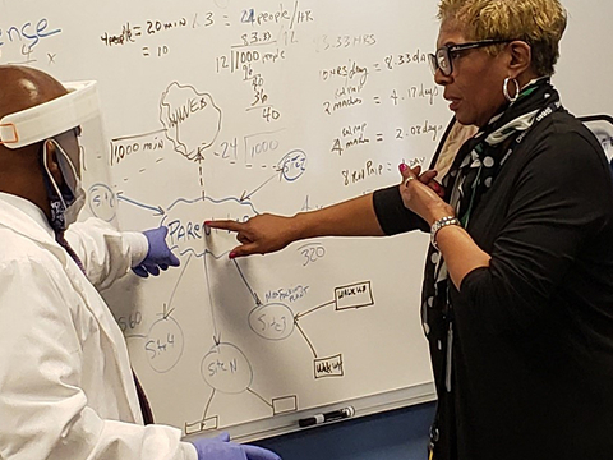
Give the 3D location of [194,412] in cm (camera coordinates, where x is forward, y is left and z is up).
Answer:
(245, 21, -35)

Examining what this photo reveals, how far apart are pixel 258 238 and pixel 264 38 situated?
0.39 meters

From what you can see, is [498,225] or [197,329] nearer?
[498,225]

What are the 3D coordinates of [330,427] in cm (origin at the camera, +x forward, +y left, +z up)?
(267, -5, -41)

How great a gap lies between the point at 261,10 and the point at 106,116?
39cm

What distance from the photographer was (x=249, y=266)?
2525 millimetres

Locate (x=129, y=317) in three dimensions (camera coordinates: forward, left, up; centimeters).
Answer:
(238, 33, -16)

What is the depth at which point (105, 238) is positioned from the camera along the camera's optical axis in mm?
2270

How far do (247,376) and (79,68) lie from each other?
0.69 m

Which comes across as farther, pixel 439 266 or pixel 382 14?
pixel 382 14

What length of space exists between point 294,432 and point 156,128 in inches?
26.9

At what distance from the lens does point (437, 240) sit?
209 centimetres

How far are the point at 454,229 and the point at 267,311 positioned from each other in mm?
594

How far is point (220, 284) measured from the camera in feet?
8.15

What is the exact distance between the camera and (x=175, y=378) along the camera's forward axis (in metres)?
2.43

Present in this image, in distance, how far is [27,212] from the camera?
185cm

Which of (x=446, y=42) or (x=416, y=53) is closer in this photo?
(x=446, y=42)

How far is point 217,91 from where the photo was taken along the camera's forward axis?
2.45m

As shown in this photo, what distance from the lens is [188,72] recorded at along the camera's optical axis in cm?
241

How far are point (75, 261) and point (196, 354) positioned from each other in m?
0.53

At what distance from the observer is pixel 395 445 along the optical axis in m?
2.77
